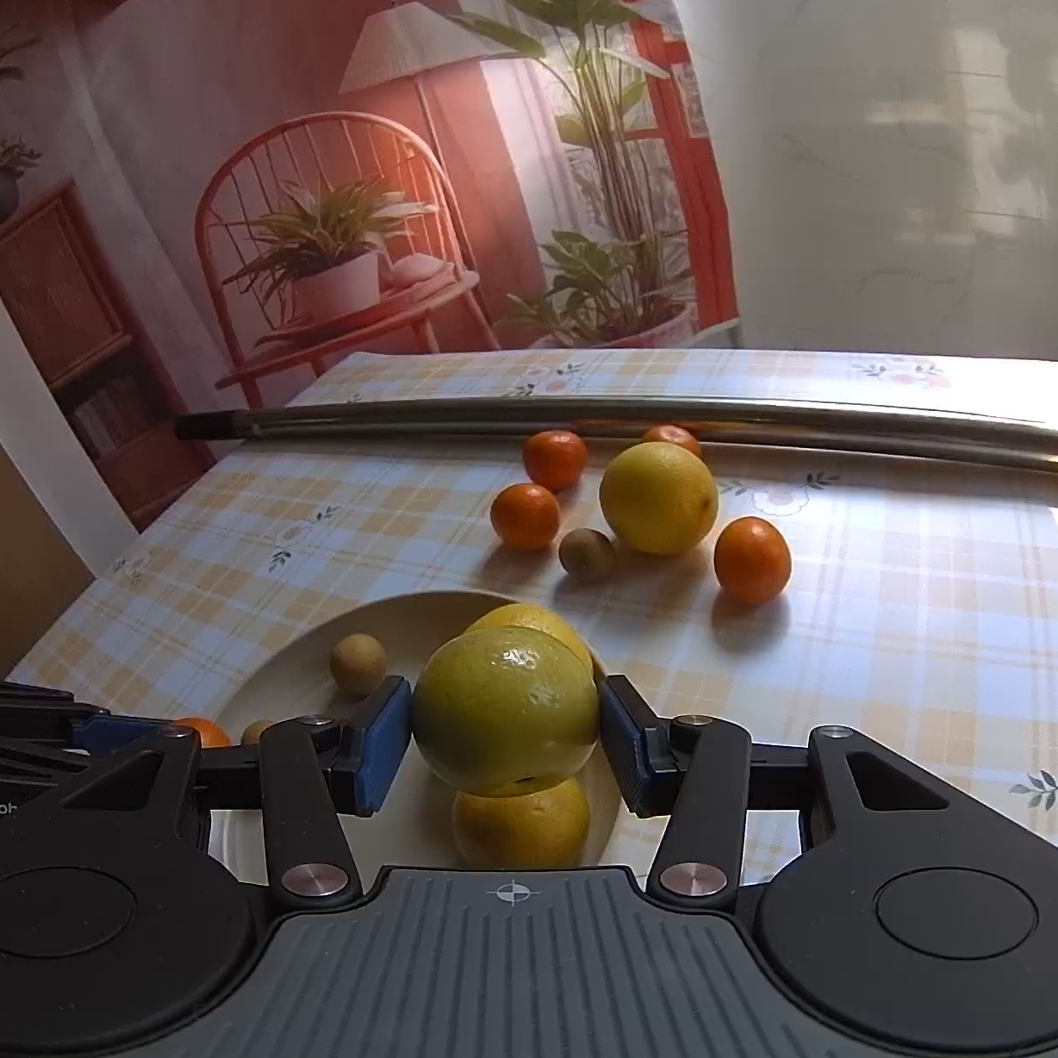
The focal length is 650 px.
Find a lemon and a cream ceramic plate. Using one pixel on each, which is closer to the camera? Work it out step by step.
Lemon: at (656, 492), depth ~ 29.1 cm
Cream ceramic plate: at (407, 834), depth ~ 23.1 cm
Compare the depths: 23.1 < 29.1
Answer: cream ceramic plate
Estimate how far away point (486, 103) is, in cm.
84.2
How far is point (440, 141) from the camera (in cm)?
85.7
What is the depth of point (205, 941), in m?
0.04
